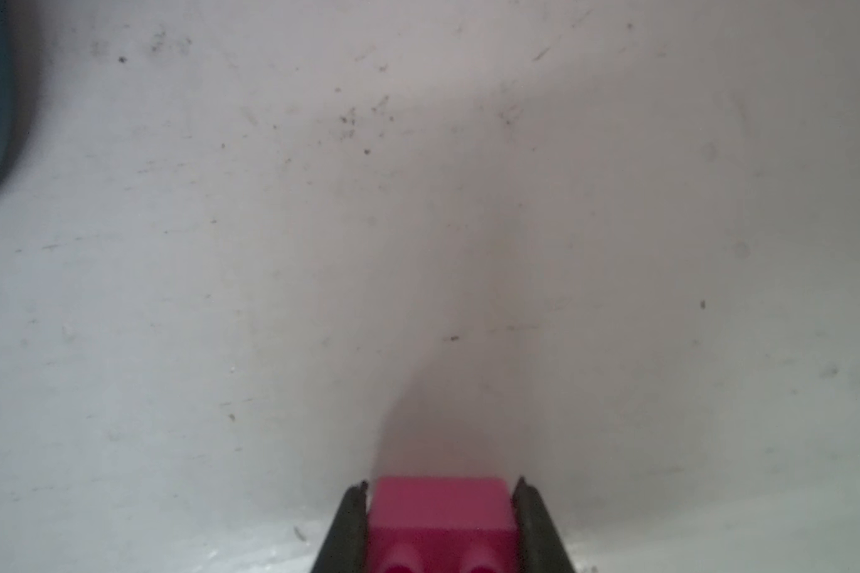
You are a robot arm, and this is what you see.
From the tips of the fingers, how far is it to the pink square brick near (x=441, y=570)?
1.5 cm.
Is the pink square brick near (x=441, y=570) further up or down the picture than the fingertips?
Down.
